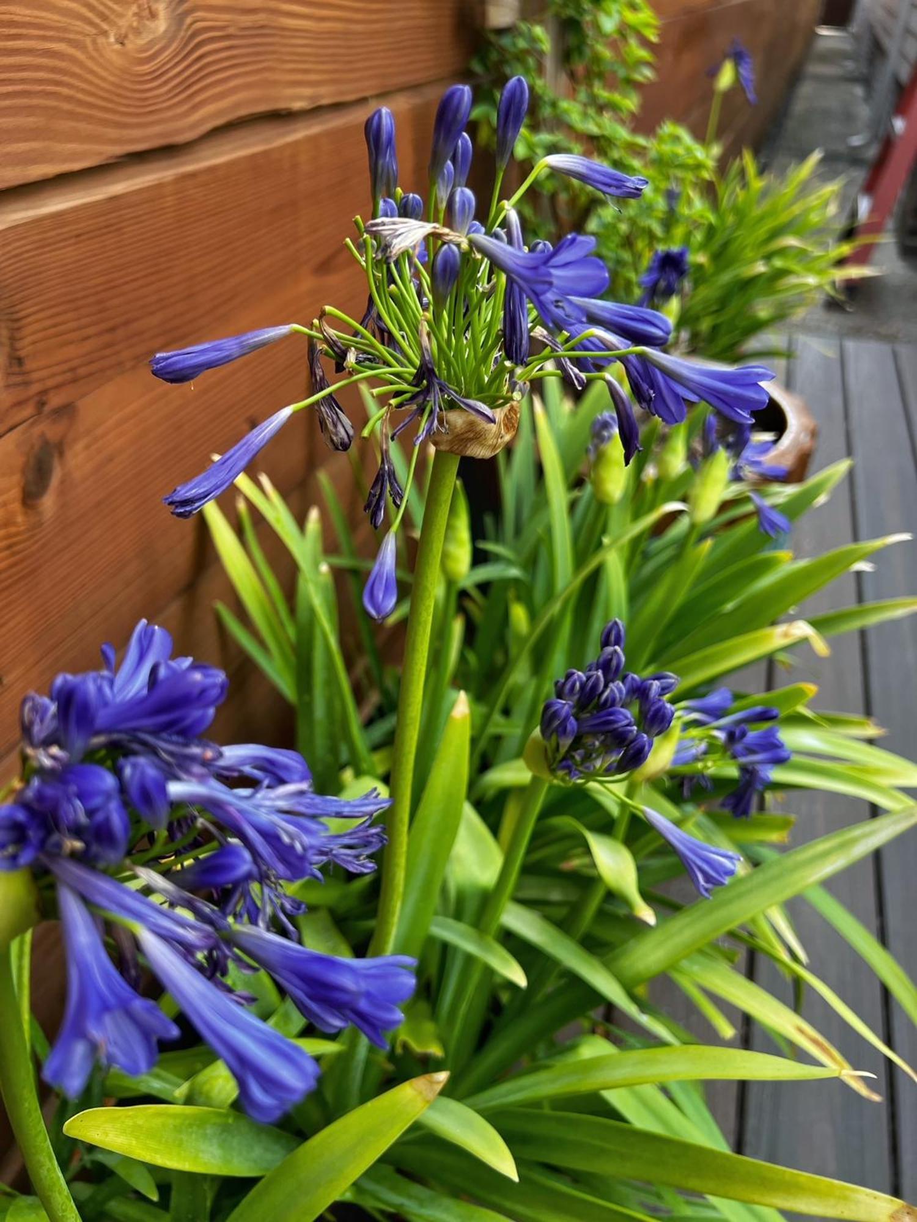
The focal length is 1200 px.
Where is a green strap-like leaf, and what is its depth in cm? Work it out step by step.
Position in the image: (643, 1073)
Opposite edges: (467, 1102), (837, 1069)
Apparent size = √((837 − 467)² + (1102 − 1069)²) = 371 px
True size ≈ 14.8 cm
Distance from the camera = focal length × true size ÷ apparent size = 1200 × 14.8 ÷ 371 = 47.9 cm
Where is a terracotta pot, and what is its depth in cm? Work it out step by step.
Position in the image: (788, 431)
Opposite edges: (776, 382), (799, 481)
Apparent size = √((799 − 776)² + (481 − 382)²) = 102 px
True size ≈ 8.4 cm
Distance from the camera = focal length × true size ÷ apparent size = 1200 × 8.4 ÷ 102 = 98.8 cm
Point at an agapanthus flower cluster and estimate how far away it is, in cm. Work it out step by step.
Position in the image: (469, 321)
Opposite edges: (166, 380), (675, 253)
Apparent size = √((675 − 166)² + (380 − 253)²) = 525 px
True size ≈ 16.0 cm
Distance from the camera = focal length × true size ÷ apparent size = 1200 × 16.0 ÷ 525 = 36.6 cm
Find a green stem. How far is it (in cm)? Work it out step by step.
Position in the image: (413, 695)
Opposite edges: (380, 952), (439, 450)
Apparent size = √((439 − 380)² + (952 − 450)²) = 505 px
True size ≈ 17.1 cm
Distance from the camera = focal length × true size ÷ apparent size = 1200 × 17.1 ÷ 505 = 40.6 cm
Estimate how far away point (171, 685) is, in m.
0.29
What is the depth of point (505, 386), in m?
0.38
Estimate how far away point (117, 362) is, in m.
0.54
